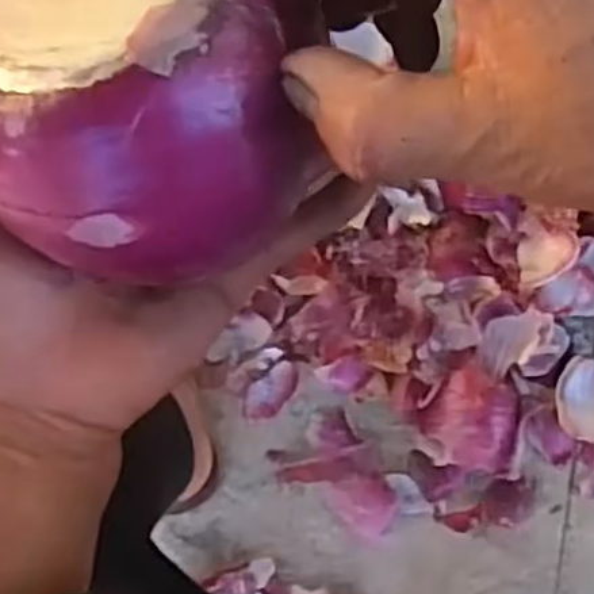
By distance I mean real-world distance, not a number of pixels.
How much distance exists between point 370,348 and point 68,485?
18.34 inches

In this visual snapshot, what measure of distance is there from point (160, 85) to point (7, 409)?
107mm

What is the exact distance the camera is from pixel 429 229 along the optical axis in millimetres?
710

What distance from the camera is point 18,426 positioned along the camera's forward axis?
25.0 cm

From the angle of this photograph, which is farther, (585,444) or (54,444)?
(585,444)

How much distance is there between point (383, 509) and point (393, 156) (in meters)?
0.61

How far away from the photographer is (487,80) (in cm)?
17.3

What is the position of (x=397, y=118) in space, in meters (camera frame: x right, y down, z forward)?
(0.021, -0.037, 0.176)

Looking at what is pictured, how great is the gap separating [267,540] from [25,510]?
55.2 centimetres

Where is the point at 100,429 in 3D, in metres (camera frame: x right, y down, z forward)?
(-0.054, 0.036, 0.265)

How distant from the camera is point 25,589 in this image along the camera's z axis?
0.856 feet

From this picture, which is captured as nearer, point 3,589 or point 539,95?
point 539,95

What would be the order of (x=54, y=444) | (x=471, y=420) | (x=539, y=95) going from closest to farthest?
(x=539, y=95), (x=54, y=444), (x=471, y=420)

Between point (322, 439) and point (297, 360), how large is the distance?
7.3cm

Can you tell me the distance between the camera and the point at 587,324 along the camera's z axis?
0.71 metres

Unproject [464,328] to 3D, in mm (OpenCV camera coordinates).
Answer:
(138, 25, 712)

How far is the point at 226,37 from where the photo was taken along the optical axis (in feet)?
0.61

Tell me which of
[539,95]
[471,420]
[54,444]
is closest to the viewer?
[539,95]

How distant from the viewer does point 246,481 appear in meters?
0.78

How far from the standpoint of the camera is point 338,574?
772 millimetres

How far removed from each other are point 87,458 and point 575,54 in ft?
0.58

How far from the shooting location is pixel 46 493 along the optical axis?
258 millimetres

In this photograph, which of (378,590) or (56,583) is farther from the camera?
(378,590)
